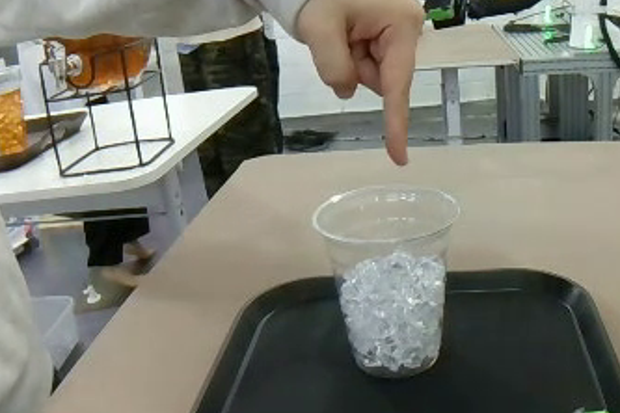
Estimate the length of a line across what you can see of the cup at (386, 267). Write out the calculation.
Actual size ~ 12.7 cm
Opposite edges: (386, 186), (386, 376)
Apparent size = 376 - 186 = 190 px
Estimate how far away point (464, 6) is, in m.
0.552
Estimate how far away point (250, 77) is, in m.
2.379
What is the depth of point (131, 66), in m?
0.887
